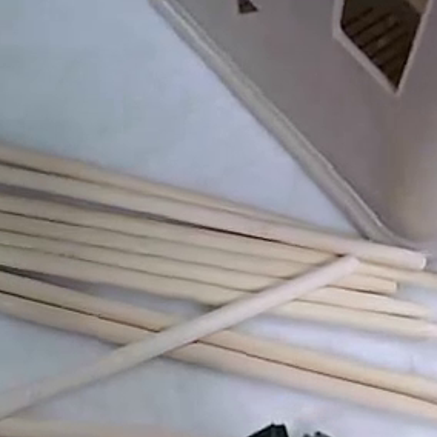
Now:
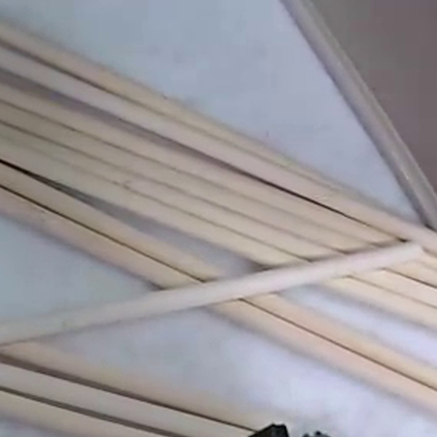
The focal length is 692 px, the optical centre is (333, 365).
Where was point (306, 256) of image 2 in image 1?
[252, 288]
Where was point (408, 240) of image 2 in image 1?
[345, 255]
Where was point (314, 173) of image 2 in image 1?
[248, 208]
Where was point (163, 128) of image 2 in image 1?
[99, 196]
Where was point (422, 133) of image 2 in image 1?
[338, 152]
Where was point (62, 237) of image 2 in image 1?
[22, 317]
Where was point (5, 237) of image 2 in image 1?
out of view
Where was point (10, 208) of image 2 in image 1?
out of view
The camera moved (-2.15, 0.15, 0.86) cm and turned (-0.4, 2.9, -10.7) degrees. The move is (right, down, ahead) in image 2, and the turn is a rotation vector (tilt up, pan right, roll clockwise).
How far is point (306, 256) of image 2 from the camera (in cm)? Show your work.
Match in image 1: (252, 288)
Lens distortion: small
With the camera's turn undone = (252, 288) rotated by (0.4, -2.9, 10.7) degrees = (233, 266)
Disparity in x = 233 − 306 = -73 px
Pixels from centre = 233 − 333 = -100 px
Depth = (focal length × move right − pixels from centre × move ahead) ÷ disparity = (692 × (-2.15) − (-100) × 0.86) ÷ (-73) = (-1487.8 − (-86)) ÷ (-73) = -1401.8 ÷ (-73) = 19.2 cm
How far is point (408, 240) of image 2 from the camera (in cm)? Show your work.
Match in image 1: (345, 255)
Lens distortion: small
With the camera's turn undone = (345, 255) rotated by (0.4, -2.9, 10.7) degrees = (331, 251)
Disparity in x = 331 − 408 = -77 px
Pixels from centre = 331 − 333 = -2 px
Depth = (focal length × move right − pixels from centre × move ahead) ÷ disparity = (692 × (-2.15) − (-2) × 0.86) ÷ (-77) = (-1487.8 − (-1.72)) ÷ (-77) = -1486.08 ÷ (-77) = 19.3 cm
